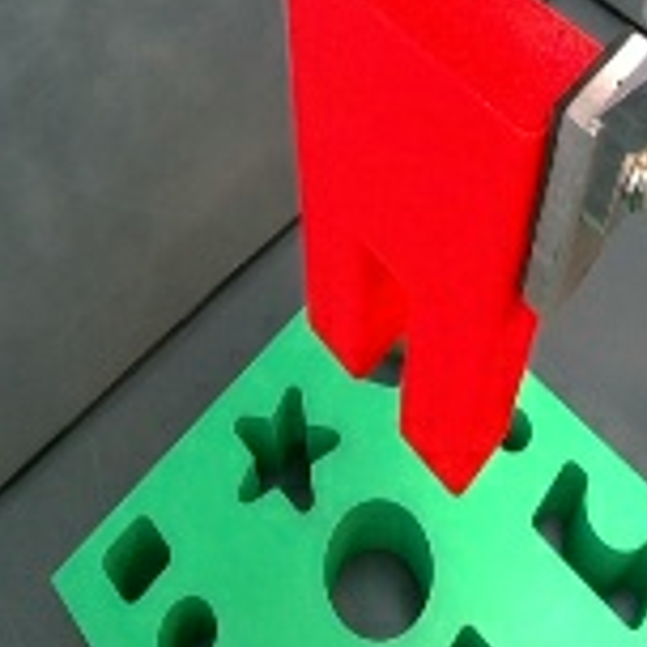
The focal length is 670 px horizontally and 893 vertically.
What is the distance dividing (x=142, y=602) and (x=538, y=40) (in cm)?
27.6

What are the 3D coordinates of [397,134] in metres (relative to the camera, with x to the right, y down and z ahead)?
(0.015, -0.029, 0.134)

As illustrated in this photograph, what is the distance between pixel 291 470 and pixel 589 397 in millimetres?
190

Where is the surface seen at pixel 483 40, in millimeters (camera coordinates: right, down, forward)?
(29, -39, 117)

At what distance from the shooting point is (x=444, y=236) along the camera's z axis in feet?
0.448

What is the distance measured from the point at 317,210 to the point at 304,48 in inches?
1.45

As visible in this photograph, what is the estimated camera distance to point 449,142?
12.2cm

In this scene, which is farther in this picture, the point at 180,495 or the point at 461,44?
the point at 180,495

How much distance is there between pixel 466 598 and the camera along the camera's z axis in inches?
12.37

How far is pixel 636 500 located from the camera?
33.0 centimetres

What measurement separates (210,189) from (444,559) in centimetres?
23.7

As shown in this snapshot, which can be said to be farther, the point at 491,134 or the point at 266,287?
the point at 266,287

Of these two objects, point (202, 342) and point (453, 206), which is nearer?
point (453, 206)

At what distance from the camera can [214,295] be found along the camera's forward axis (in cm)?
45.7

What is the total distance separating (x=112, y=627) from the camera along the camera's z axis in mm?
319

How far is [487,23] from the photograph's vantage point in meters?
0.120

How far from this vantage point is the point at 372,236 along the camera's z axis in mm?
160
